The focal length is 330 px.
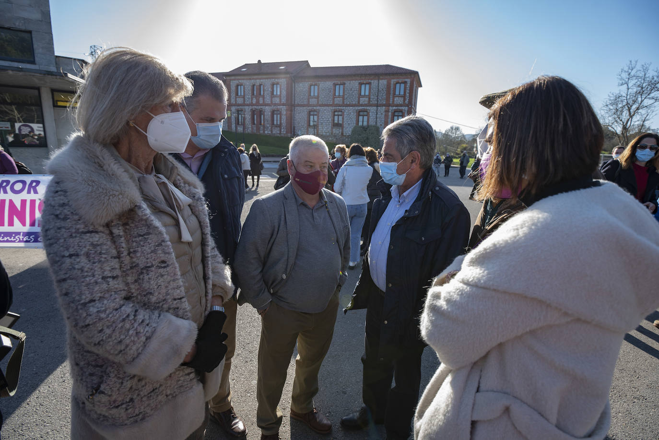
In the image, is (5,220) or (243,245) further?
(5,220)

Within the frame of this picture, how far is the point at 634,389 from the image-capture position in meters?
3.04

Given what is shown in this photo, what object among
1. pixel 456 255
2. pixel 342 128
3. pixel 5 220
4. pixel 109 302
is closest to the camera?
pixel 109 302

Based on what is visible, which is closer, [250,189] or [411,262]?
[411,262]

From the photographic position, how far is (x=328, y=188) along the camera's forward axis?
6453 mm

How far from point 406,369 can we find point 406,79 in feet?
148

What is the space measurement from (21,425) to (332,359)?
2.49 m

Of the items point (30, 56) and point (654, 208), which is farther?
point (30, 56)

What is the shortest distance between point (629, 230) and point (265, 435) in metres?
2.48

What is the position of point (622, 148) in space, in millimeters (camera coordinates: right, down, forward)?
(7390, -1801, 8227)

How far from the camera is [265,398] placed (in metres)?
2.35

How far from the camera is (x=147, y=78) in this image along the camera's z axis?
1371 mm

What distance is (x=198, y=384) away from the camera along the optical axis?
1586mm

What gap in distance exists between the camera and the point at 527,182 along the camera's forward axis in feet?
3.95

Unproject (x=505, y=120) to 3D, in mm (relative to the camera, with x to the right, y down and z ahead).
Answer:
(683, -386, 1270)

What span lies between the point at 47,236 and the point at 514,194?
68.3 inches

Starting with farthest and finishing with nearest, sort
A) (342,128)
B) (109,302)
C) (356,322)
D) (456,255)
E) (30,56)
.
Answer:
1. (342,128)
2. (30,56)
3. (356,322)
4. (456,255)
5. (109,302)

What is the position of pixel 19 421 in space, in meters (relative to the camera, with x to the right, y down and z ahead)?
(-2.29, 1.49, 2.41)

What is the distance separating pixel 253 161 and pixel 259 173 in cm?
66

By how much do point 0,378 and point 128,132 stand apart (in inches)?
47.9

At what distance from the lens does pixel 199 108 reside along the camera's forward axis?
94.5 inches

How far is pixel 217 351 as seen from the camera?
1543 millimetres

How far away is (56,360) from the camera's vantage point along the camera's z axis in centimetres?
310
